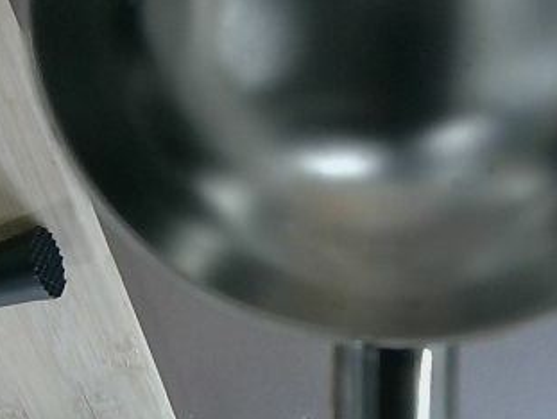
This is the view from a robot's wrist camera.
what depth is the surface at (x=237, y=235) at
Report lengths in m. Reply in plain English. From the viewpoint of this photo, the surface at (x=237, y=235) is 0.111 m away.
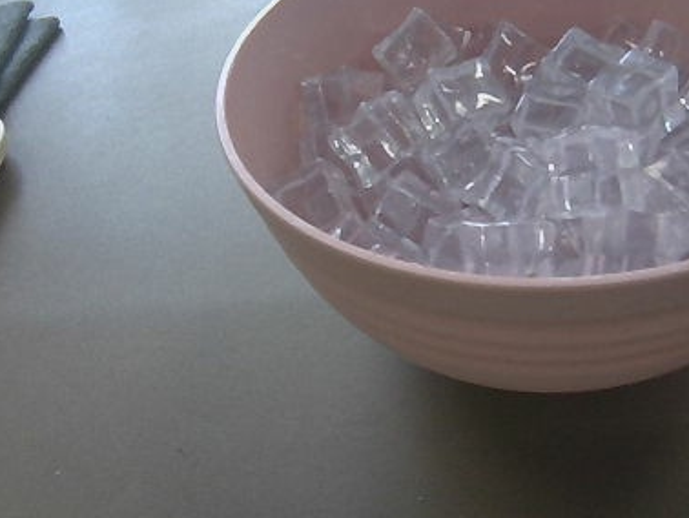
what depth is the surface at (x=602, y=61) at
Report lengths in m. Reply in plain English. From the viewpoint of this photo, the surface at (x=602, y=61) is 0.283 m away.
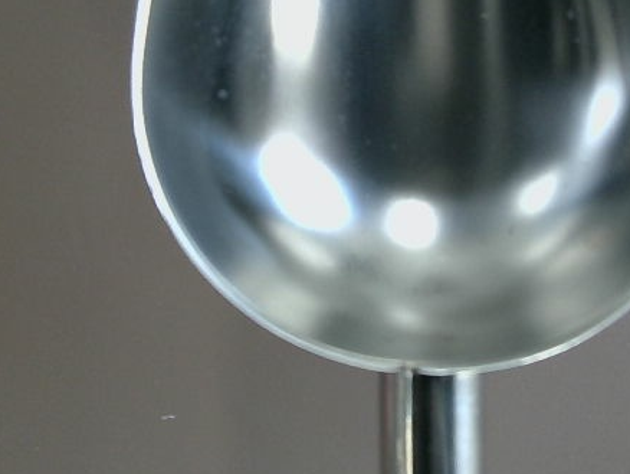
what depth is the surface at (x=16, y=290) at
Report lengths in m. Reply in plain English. From the viewpoint of this photo, the surface at (x=16, y=290) is 0.297 m away.
